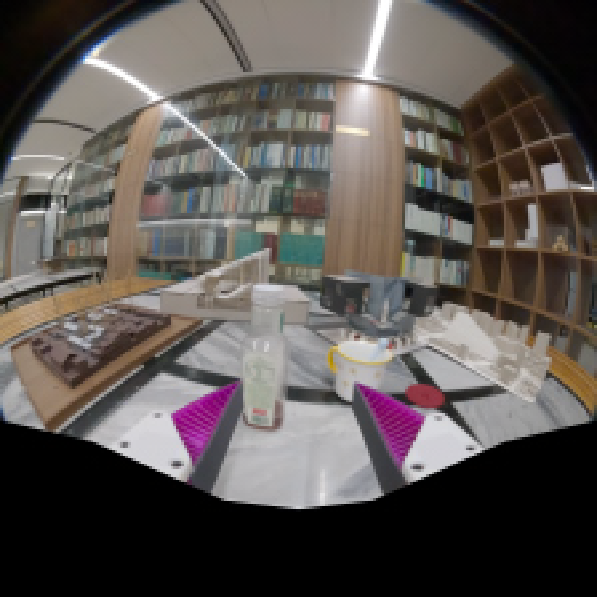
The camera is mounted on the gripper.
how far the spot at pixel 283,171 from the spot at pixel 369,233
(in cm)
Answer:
103.9 cm
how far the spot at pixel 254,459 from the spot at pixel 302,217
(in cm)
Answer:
216.2 cm
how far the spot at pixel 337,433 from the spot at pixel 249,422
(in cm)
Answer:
13.1 cm
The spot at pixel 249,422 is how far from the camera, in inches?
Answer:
11.7 in
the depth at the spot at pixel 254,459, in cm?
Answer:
23.8 cm
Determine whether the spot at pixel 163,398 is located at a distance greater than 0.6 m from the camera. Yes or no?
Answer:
no
